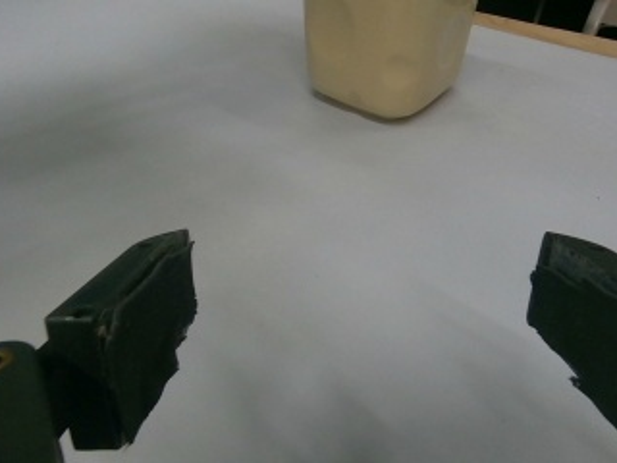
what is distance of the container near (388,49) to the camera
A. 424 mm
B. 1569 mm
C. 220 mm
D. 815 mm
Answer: C
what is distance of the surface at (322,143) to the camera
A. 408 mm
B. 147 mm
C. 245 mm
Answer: C
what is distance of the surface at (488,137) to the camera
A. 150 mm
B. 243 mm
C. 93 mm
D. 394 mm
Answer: B
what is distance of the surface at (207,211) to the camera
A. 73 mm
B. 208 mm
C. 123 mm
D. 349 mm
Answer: B
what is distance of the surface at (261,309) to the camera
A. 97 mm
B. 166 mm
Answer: B
